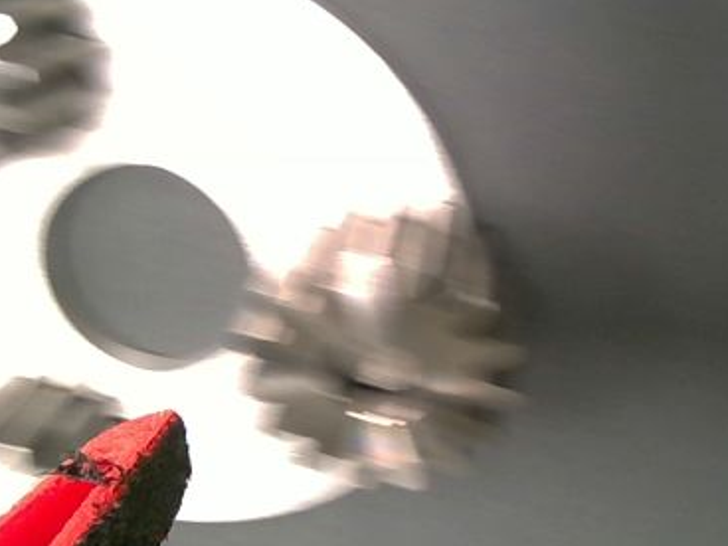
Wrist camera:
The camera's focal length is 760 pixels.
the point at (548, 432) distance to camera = 17.6 centimetres
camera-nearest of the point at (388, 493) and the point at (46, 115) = the point at (46, 115)
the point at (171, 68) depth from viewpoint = 14.7 centimetres
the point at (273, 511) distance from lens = 19.3 centimetres
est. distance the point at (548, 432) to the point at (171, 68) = 11.4 centimetres
